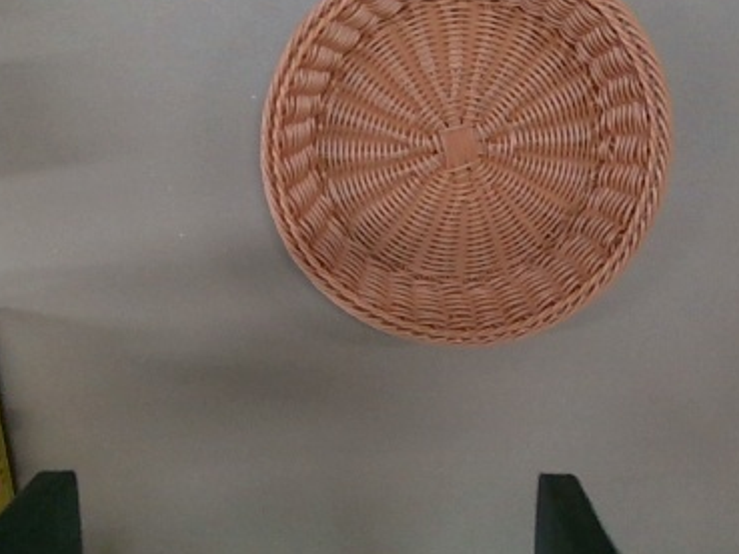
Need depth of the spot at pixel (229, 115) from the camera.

23.4 in.

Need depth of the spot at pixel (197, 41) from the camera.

22.8 in.

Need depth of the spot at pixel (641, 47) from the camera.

20.6 in.

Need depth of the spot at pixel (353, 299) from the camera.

23.0 in.

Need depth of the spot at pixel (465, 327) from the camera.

23.3 in.

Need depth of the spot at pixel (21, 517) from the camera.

5.1 in.

